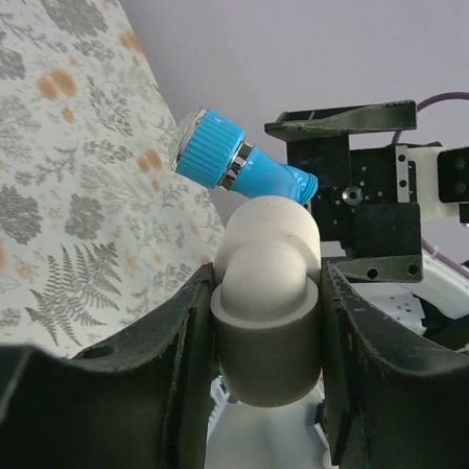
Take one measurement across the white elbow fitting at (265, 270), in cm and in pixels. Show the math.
True span ≈ 6.9 cm
Edges: (265, 196), (265, 406)
Span in pixels = 406 - 196 = 210 px
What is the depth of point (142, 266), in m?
0.558
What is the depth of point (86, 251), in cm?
47.4
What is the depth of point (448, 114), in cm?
76.1
